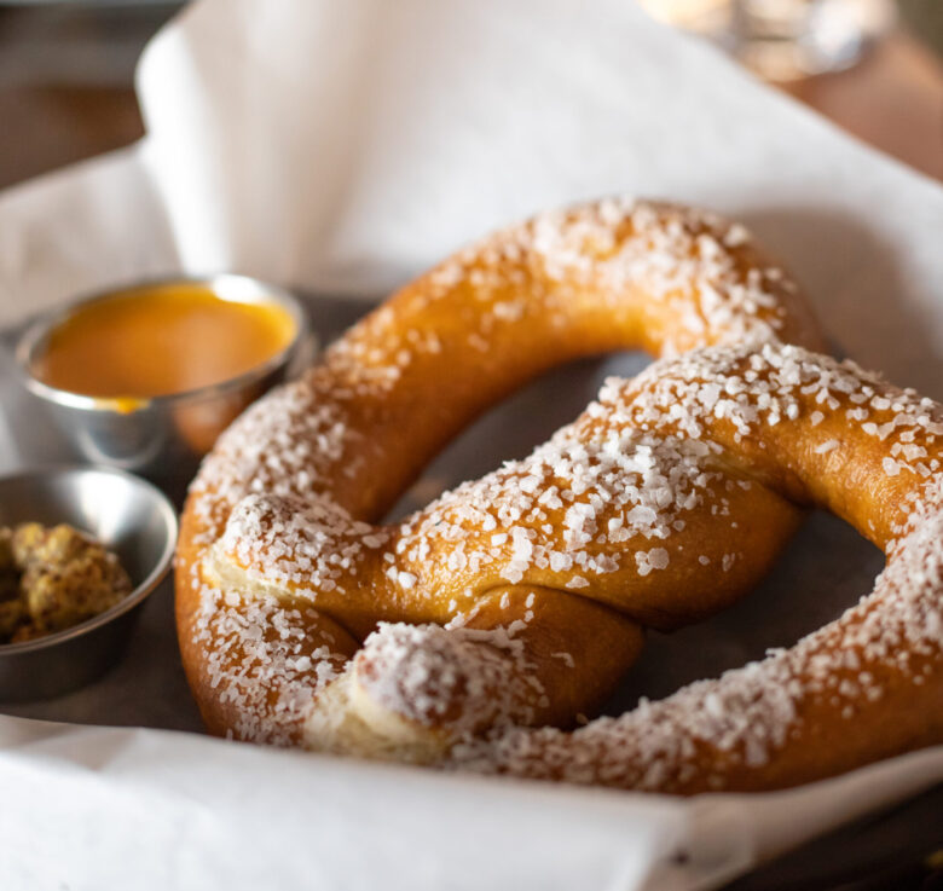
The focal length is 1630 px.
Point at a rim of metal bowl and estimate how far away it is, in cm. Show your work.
Pixel: (196, 393)
Edge pixels: (17, 366), (305, 313)
Apparent size = √((305 − 17)² + (366 − 313)²) = 293 px
Actual size ≈ 6.7 cm
Distance = focal length × actual size / apparent size = 1630 × 6.7 / 293 = 37.3 cm
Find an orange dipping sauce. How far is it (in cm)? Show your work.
Pixel: (161, 341)
Edge pixels: (33, 360), (296, 324)
Apparent size = √((296 − 33)² + (360 − 324)²) = 265 px
Actual size ≈ 6.1 cm
Distance = focal length × actual size / apparent size = 1630 × 6.1 / 265 = 37.5 cm
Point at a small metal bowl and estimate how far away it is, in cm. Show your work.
Pixel: (173, 415)
Edge pixels: (59, 427), (313, 342)
Apparent size = √((313 − 59)² + (427 − 342)²) = 268 px
Actual size ≈ 5.8 cm
Distance = focal length × actual size / apparent size = 1630 × 5.8 / 268 = 35.3 cm
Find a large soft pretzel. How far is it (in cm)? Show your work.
Pixel: (565, 521)
Edge pixels: (178, 570), (933, 485)
Apparent size = √((933 − 178)² + (570 − 485)²) = 760 px
Actual size ≈ 13.2 cm
Distance = focal length × actual size / apparent size = 1630 × 13.2 / 760 = 28.3 cm
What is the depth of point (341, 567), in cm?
28.7
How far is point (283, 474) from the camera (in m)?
0.31
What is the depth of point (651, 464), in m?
0.28
